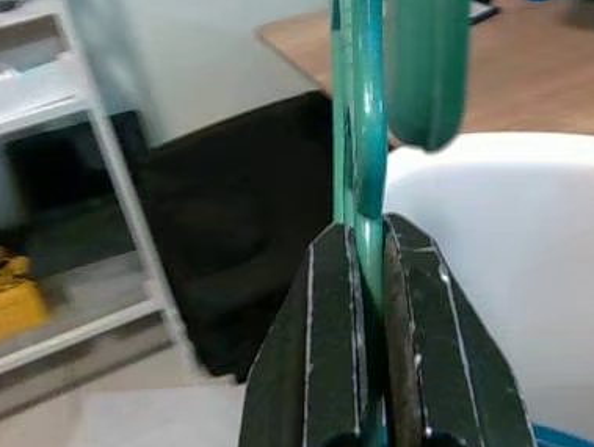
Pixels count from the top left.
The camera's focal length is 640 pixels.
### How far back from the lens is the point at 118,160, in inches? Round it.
42 in

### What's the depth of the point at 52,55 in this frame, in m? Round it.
1.04 m

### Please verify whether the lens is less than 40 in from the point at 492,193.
yes

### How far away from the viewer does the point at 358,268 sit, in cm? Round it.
9 cm

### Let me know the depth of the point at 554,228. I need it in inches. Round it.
18 in

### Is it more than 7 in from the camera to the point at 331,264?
no

